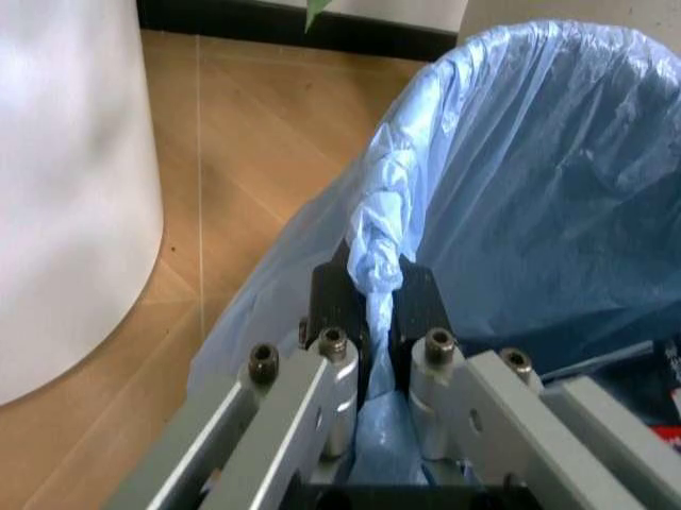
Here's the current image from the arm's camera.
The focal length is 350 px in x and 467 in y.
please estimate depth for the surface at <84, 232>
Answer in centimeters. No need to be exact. 30 cm
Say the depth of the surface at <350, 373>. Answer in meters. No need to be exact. 0.09 m
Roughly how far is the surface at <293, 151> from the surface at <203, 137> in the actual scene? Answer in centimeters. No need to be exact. 15 cm
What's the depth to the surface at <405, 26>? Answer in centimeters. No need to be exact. 77 cm
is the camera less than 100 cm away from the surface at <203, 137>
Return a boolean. True
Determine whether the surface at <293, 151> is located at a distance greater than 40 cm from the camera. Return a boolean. True
